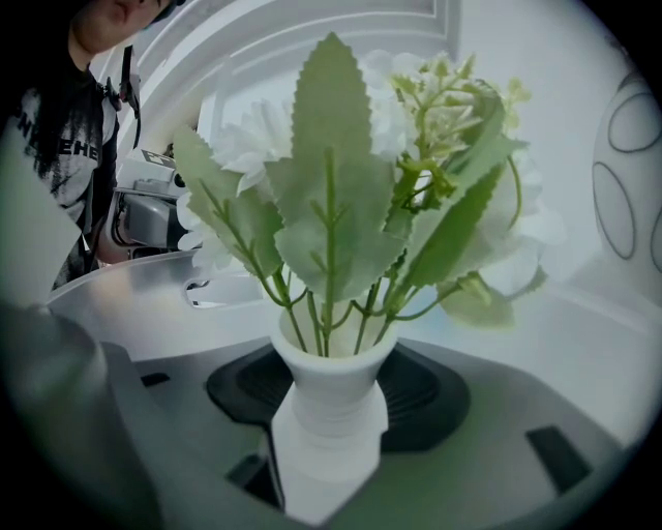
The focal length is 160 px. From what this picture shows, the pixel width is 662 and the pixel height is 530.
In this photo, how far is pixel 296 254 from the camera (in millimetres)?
62

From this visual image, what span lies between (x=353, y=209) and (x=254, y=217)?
41 mm

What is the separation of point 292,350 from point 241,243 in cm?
5.7

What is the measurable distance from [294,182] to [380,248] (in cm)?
3.9

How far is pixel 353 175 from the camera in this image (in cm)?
4.6

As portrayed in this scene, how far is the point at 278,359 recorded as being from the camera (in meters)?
0.078

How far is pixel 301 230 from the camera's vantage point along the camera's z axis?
56 mm

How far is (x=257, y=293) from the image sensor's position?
1.642 ft

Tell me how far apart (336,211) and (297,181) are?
0.65 inches

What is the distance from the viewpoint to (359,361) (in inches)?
2.64

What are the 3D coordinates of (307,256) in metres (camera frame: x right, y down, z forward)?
(-0.010, -0.002, 0.062)

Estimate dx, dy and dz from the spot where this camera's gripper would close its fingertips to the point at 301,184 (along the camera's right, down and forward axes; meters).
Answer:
(-0.004, -0.079, -0.058)

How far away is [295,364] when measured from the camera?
2.71 inches

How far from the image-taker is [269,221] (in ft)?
0.201

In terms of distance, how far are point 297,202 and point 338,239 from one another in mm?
20

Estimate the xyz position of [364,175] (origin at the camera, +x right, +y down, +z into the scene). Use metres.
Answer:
(0.010, -0.028, 0.046)

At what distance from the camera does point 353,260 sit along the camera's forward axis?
0.062 meters

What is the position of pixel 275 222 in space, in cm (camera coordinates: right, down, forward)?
(-2.4, -1.7, 6.2)

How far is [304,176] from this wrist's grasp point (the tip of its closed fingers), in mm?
101
